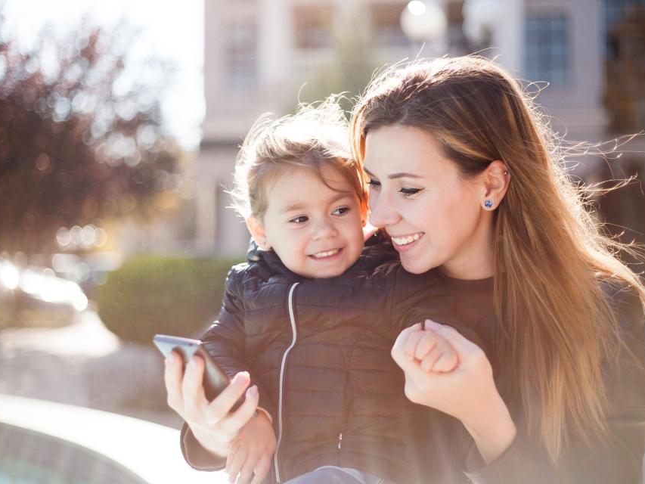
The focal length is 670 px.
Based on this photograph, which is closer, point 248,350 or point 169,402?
point 169,402

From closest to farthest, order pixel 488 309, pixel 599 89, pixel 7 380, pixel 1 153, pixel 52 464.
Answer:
pixel 488 309
pixel 52 464
pixel 7 380
pixel 1 153
pixel 599 89

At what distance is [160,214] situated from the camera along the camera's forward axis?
1332 cm

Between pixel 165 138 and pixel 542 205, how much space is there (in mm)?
10732

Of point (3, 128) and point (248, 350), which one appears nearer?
point (248, 350)

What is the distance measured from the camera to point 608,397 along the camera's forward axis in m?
1.73

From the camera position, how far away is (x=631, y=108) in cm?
1631

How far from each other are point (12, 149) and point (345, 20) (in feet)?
18.7

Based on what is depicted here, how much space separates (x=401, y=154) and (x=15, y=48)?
824 cm

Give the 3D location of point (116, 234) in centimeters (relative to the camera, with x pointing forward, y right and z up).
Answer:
(1543, -471, 18)

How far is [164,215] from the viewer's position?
1398 cm

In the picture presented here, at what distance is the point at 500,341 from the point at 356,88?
8.52m

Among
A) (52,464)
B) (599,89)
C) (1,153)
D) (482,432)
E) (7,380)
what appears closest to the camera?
(482,432)

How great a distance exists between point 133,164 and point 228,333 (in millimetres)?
9934

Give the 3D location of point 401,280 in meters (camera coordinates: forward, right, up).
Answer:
(1.90, 0.22, -0.11)

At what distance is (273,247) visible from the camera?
6.96ft

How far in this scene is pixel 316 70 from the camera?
11635mm

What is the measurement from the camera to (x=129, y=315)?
24.5 feet

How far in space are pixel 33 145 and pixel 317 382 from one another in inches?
333

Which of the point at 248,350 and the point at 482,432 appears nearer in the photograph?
the point at 482,432

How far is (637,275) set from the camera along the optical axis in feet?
6.46

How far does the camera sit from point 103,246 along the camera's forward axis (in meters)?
23.6

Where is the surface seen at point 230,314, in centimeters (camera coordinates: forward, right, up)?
(213, -29, -23)
